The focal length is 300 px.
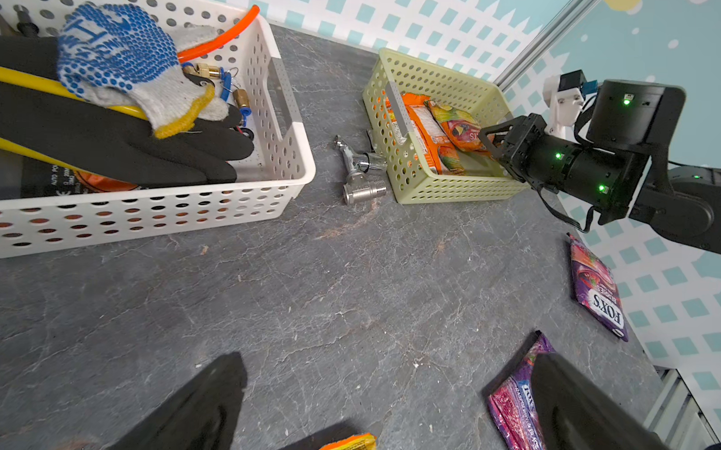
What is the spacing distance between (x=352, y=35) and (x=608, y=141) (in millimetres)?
474

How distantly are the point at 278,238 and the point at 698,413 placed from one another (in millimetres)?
818

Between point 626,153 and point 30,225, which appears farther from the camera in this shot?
point 626,153

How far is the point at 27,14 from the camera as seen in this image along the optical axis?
0.876 feet

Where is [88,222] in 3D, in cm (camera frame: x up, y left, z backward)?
(0.2, 18.4, -22.2)

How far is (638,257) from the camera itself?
2.020ft

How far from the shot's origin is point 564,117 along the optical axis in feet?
1.21

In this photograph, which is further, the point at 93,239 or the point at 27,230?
the point at 93,239

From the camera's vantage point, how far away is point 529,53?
29.25 inches

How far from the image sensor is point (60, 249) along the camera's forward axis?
9.71 inches

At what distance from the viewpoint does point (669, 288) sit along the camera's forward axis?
0.58 m

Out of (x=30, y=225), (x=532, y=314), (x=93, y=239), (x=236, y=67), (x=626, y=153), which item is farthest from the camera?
(x=532, y=314)

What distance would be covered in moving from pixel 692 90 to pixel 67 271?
928 mm

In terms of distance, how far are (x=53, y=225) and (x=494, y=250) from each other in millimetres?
497

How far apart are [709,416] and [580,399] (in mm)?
828

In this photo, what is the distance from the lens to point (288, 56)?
447 mm

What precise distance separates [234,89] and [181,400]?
365 millimetres

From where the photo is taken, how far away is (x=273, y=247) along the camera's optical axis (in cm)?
32.1

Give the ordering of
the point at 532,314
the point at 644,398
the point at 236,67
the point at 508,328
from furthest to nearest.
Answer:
the point at 644,398
the point at 532,314
the point at 508,328
the point at 236,67

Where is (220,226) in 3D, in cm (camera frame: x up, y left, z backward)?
(0.0, 13.3, -30.2)

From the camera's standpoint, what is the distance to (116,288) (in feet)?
0.83

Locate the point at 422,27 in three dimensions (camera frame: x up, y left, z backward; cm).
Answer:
(38.7, -13.0, -59.8)

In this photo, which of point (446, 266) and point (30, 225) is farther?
point (446, 266)
